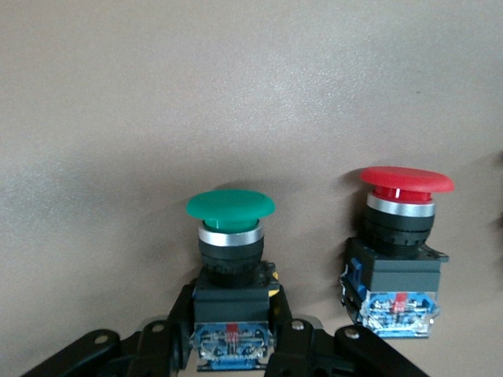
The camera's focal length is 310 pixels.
Distance between the red-capped button @ column 402, row 184 and the green-capped button @ column 228, row 211 please
Answer:
Roughly 7.0 centimeters.
Estimate the physical length of the green-capped button @ column 228, row 211 from the picture.
Answer:
Roughly 3.6 centimeters.
Estimate the camera's range to the green-capped button @ column 228, row 211.
Answer:
Roughly 12.1 centimeters.
